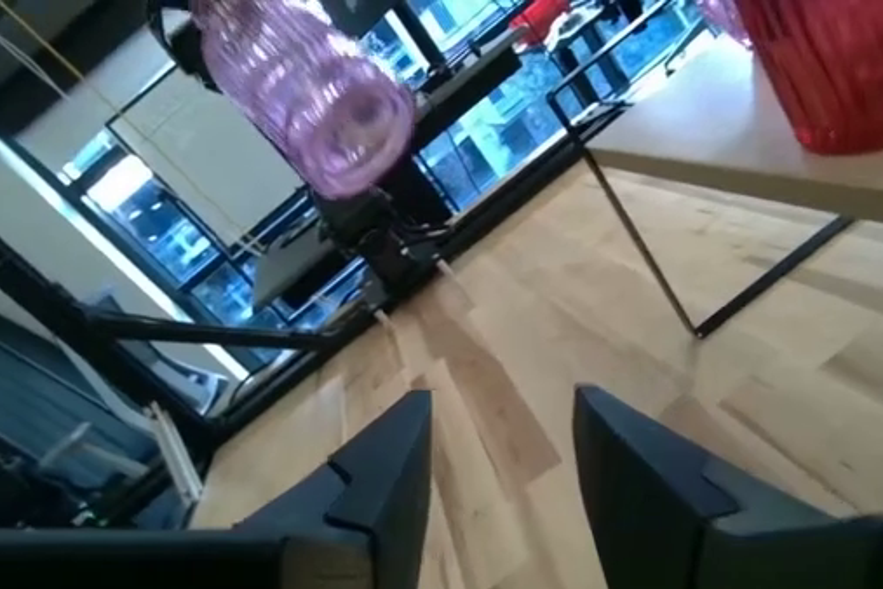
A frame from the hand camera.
> In the tool frame, where vertically is the ribbed red vase at (x=878, y=63) compared with the gripper's line of pointing? Measure in cm.
up 6.5 cm
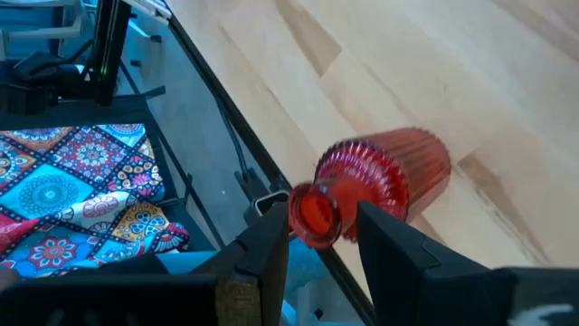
> In the tool frame, where vertically is the ribbed red vase compared with the gripper's line of pointing? Measure in cm.
up 0.3 cm
